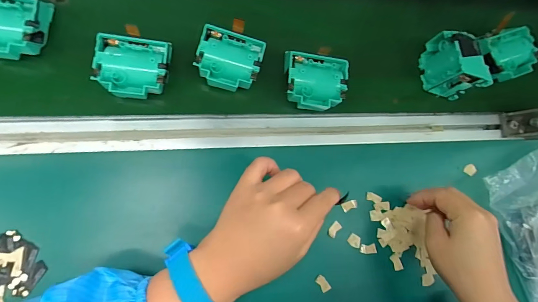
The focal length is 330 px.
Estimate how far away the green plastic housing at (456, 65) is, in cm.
42.1
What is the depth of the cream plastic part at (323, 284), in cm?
39.5
